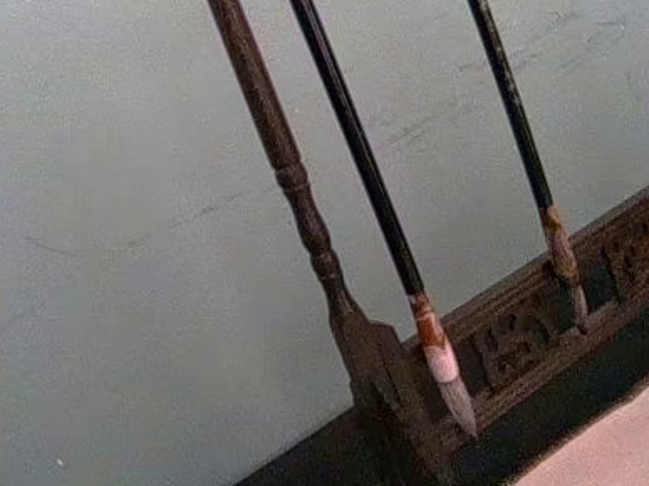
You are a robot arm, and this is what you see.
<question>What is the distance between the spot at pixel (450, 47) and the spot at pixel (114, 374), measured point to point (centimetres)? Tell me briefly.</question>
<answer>Looks like 31 cm.</answer>
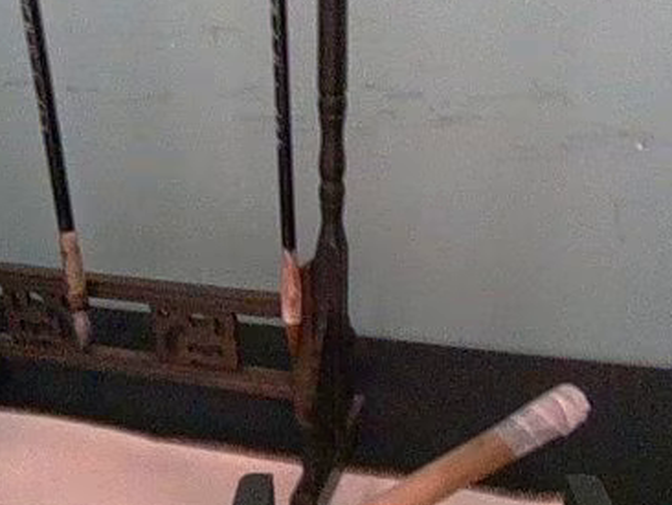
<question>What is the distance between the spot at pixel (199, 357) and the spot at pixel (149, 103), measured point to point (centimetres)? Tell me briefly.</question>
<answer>Looks like 22 cm.</answer>
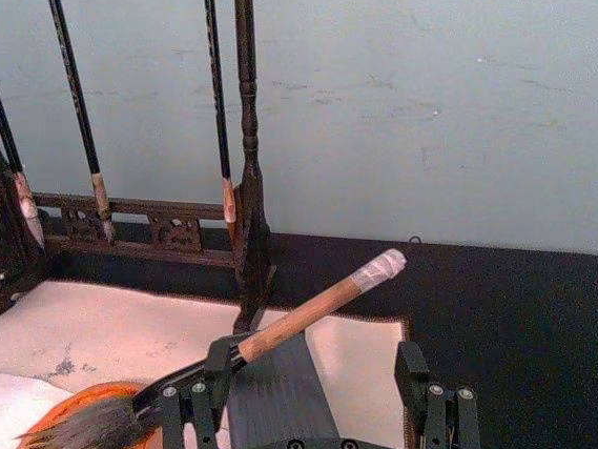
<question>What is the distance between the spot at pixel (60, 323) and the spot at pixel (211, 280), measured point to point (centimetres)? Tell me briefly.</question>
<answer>Looks like 15 cm.</answer>
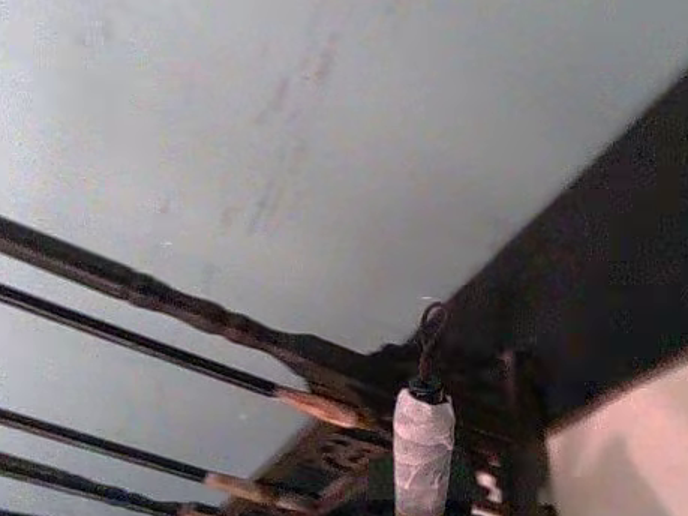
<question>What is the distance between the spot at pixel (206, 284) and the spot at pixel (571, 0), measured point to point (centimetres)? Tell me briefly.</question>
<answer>Looks like 33 cm.</answer>
